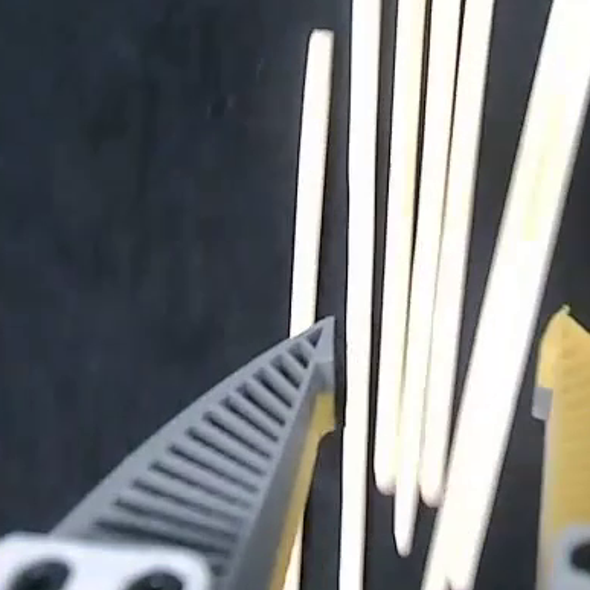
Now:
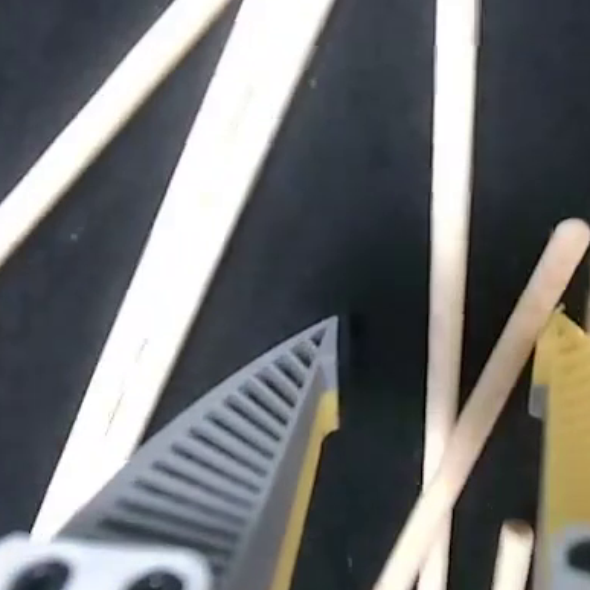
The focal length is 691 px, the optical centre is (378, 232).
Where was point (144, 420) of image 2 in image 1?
[537, 286]
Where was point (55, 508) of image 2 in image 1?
[480, 380]
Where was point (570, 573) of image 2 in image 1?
on the gripper
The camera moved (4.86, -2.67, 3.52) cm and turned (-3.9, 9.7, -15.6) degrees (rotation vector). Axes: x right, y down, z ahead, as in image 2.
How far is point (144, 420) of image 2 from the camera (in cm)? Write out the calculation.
Same point in image 1: (537, 286)
Lens distortion: small
With the camera's turn undone = (537, 286) rotated by (3.9, -9.7, 15.6) degrees = (405, 263)
Parallax in x = 405 - 144 = 261 px
Pixels from centre = 405 - 378 = 27 px
Depth = (focal length * move right - pixels from centre * move ahead) / parallax = (691 * 4.86 - 27 * 3.52) / 261 = (3358.26 - 95.04) / 261 = 3263.22 / 261 = 12.5 cm
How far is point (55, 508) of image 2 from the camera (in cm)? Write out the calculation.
Same point in image 1: (480, 380)
Lens distortion: small
With the camera's turn undone = (480, 380) rotated by (3.9, -9.7, 15.6) degrees = (327, 337)
Parallax in x = 327 - 55 = 272 px
Pixels from centre = 327 - 378 = -51 px
Depth = (focal length * move right - pixels from centre * move ahead) / parallax = (691 * 4.86 - (-51) * 3.52) / 272 = (3358.26 - (-179.52)) / 272 = 3537.78 / 272 = 13.0 cm
